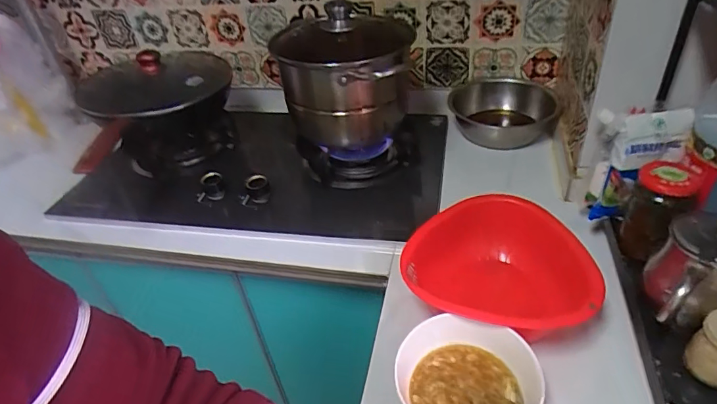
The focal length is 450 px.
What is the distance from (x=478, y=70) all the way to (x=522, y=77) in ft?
0.35

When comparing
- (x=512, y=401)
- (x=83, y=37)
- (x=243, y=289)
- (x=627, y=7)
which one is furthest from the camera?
(x=83, y=37)

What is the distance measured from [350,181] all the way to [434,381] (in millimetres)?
460

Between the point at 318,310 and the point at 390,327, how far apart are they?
0.803 ft

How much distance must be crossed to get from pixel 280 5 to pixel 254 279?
619 mm

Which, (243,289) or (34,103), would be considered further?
(34,103)

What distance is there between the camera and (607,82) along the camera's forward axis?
67.3 centimetres

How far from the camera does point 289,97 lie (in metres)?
0.81

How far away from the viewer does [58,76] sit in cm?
113.8

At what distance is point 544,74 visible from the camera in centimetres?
106.6

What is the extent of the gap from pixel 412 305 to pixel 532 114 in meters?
0.60

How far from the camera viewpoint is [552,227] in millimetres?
656

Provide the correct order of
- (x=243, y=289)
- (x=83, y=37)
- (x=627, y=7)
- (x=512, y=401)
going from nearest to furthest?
(x=512, y=401) < (x=627, y=7) < (x=243, y=289) < (x=83, y=37)

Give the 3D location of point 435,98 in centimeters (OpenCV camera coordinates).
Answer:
(19.9, -26.9, 117.3)

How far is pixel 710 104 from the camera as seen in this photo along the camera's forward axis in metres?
0.62

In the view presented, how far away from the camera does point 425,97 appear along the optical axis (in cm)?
117.0

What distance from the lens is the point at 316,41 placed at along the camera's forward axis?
861mm

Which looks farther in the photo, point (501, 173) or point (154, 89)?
point (154, 89)

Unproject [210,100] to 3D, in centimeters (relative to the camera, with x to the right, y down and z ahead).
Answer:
(-33.2, -22.8, 101.6)

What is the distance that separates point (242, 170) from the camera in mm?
1008

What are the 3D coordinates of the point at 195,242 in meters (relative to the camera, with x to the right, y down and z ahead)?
(-0.302, 0.075, 0.837)

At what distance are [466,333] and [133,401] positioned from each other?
374 millimetres
